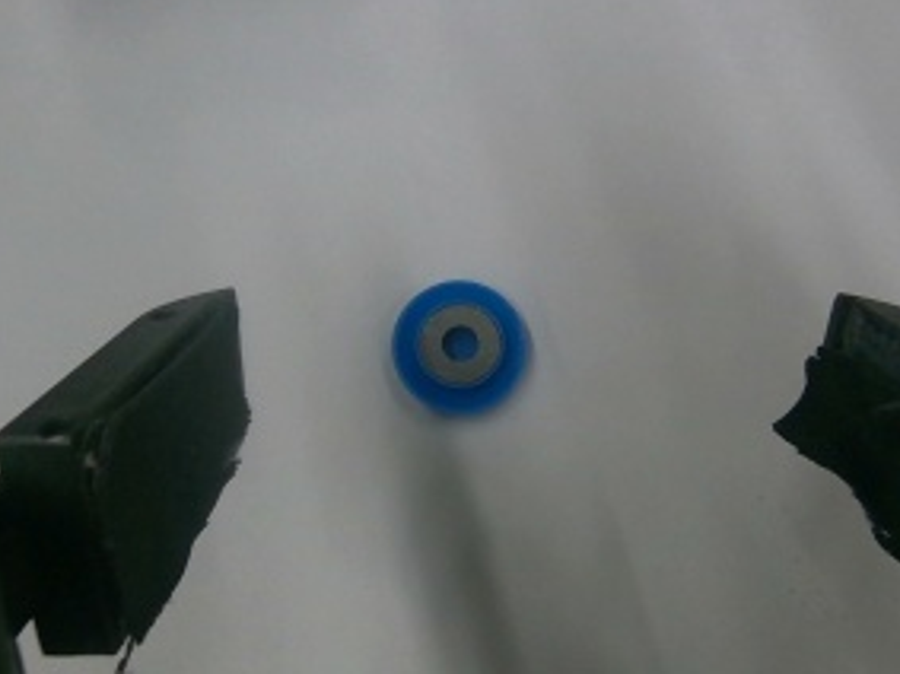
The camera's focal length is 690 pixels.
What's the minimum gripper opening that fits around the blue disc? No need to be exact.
30 millimetres
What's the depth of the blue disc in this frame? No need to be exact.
152 millimetres
